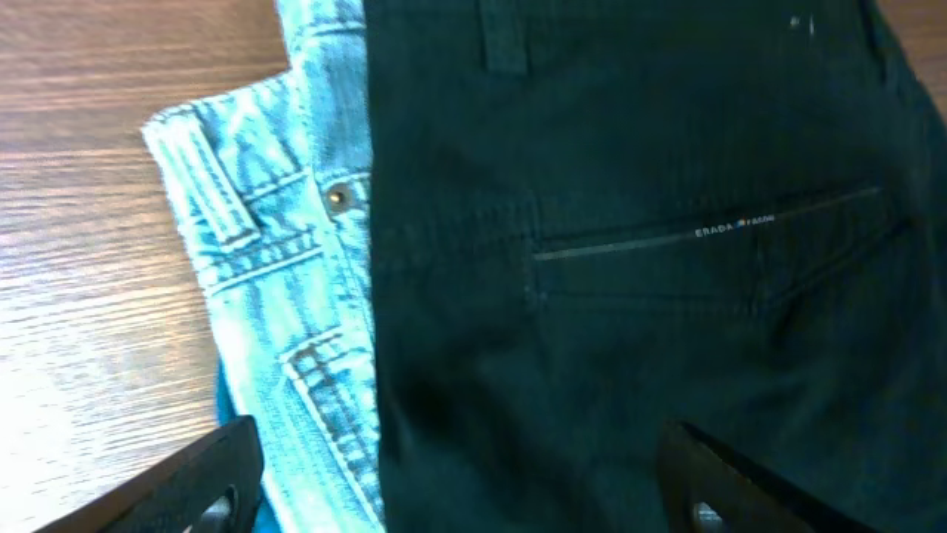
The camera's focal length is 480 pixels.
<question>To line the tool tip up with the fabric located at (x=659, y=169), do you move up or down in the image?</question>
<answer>up</answer>
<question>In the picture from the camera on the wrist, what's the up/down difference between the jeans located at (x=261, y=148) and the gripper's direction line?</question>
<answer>up: 3.9 centimeters</answer>
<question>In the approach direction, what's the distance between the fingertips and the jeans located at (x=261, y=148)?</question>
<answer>9.4 centimeters</answer>
